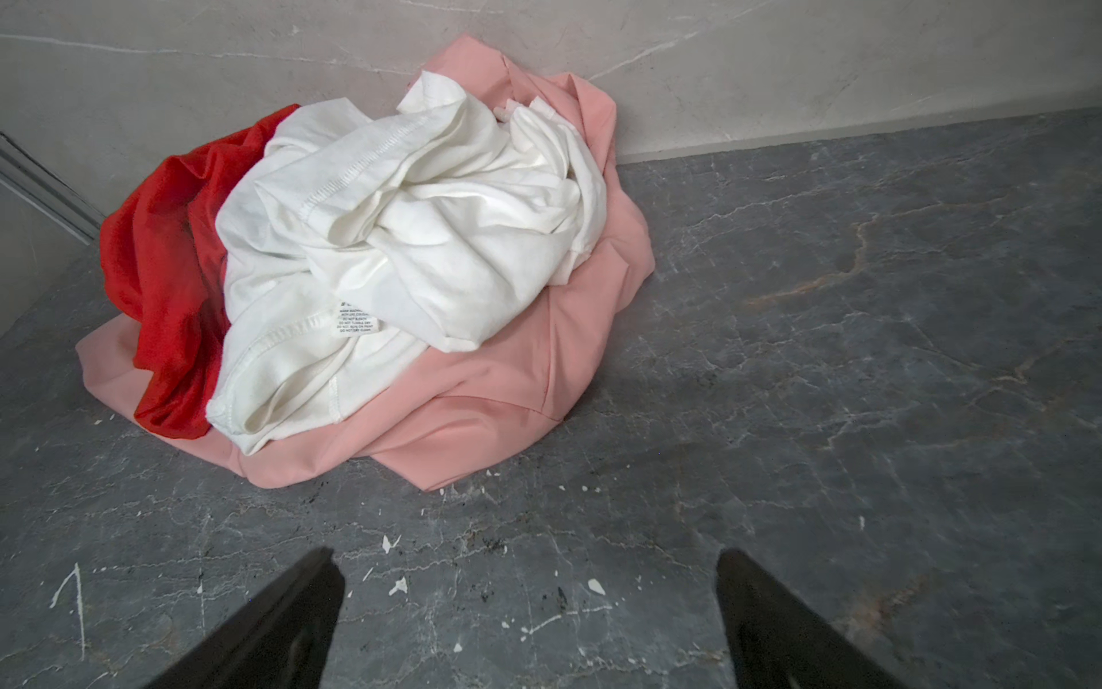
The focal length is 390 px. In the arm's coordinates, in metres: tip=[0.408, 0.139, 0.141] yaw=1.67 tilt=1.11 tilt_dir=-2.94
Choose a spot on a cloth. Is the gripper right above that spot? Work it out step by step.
Cloth: at (162, 254)
Going straight down, the gripper lands at: (577, 604)
Gap right in the image ≈ -0.246 m
Gap up in the image ≈ 0.182 m
Image right, in the arm's axes = (cos(yaw), sin(yaw)) = (cos(1.67), sin(1.67)) = (-0.099, 0.995)
Image up, in the arm's axes = (-sin(yaw), cos(yaw)) = (-0.995, -0.099)
Move = gap right * image right + gap up * image up = -0.246 * (-0.099, 0.995) + 0.182 * (-0.995, -0.099) = (-0.157, -0.263) m
New position = tip + move = (0.408, 0.139) + (-0.157, -0.263) = (0.251, -0.124) m
Distance to move = sqrt((-0.157)^2 + (-0.263)^2) = 0.306 m
Lined up (within 0.02 m)? 0.306 >= 0.02, so no
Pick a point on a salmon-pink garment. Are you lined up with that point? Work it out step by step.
Salmon-pink garment: at (468, 405)
Going straight down, the gripper lands at: (577, 604)
Gap right in the image ≈ -0.051 m
Gap up in the image ≈ 0.092 m
Image right, in the arm's axes = (cos(yaw), sin(yaw)) = (cos(1.67), sin(1.67)) = (-0.099, 0.995)
Image up, in the arm's axes = (-sin(yaw), cos(yaw)) = (-0.995, -0.099)
Move = gap right * image right + gap up * image up = -0.051 * (-0.099, 0.995) + 0.092 * (-0.995, -0.099) = (-0.086, -0.060) m
New position = tip + move = (0.408, 0.139) + (-0.086, -0.060) = (0.322, 0.079) m
Distance to move = sqrt((-0.086)^2 + (-0.060)^2) = 0.105 m
Lined up (within 0.02 m)? 0.105 >= 0.02, so no
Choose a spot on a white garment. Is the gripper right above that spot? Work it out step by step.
White garment: at (422, 213)
Going straight down, the gripper lands at: (577, 604)
Gap right in the image ≈ -0.062 m
Gap up in the image ≈ 0.173 m
Image right, in the arm's axes = (cos(yaw), sin(yaw)) = (cos(1.67), sin(1.67)) = (-0.099, 0.995)
Image up, in the arm's axes = (-sin(yaw), cos(yaw)) = (-0.995, -0.099)
Move = gap right * image right + gap up * image up = -0.062 * (-0.099, 0.995) + 0.173 * (-0.995, -0.099) = (-0.166, -0.079) m
New position = tip + move = (0.408, 0.139) + (-0.166, -0.079) = (0.242, 0.060) m
Distance to move = sqrt((-0.166)^2 + (-0.079)^2) = 0.184 m
Lined up (within 0.02 m)? 0.184 >= 0.02, so no
